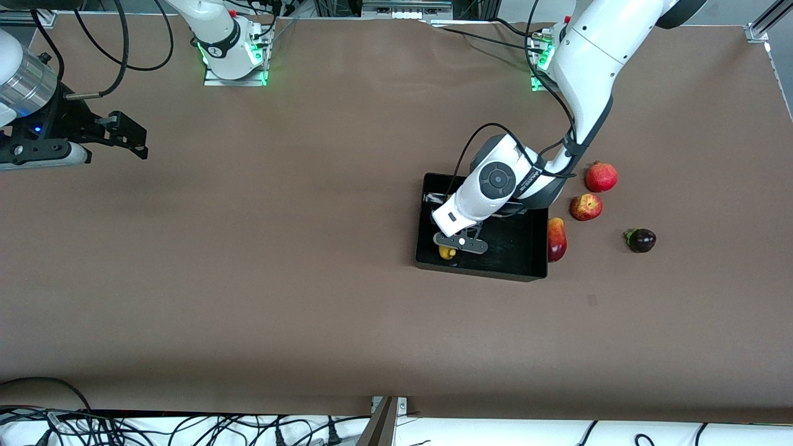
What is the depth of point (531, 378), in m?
0.986
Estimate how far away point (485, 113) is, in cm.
122.8
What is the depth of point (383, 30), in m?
1.313
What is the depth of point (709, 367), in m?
0.993
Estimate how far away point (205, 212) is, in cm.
112.4
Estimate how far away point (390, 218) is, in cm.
111.9
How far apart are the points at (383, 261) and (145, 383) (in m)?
0.649
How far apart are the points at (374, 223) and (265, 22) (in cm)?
78.6
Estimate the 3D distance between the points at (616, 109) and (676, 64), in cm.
28.4
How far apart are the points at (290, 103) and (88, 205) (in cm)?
63.5
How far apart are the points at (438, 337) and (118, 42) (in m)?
1.361
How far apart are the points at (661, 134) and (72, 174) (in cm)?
172.5
